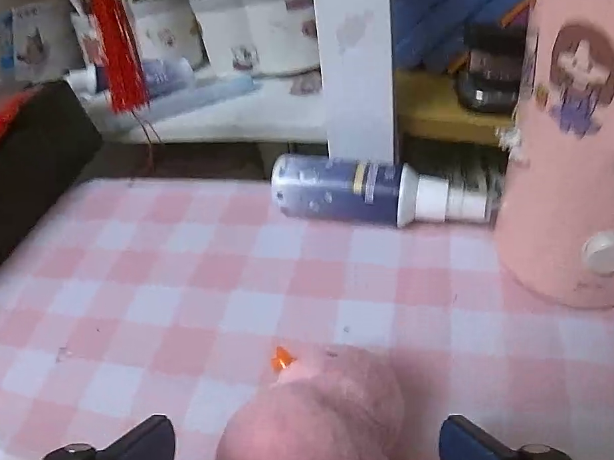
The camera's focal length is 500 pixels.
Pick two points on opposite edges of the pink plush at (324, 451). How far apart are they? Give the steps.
Actual size: about 5.3 cm
Endpoints: (217, 453), (393, 451)
Size in the image = sqrt((393 - 217)^2 + (453 - 451)^2) = 176 px
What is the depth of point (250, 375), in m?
0.209
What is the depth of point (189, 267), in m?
0.260
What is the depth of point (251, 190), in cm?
30.5
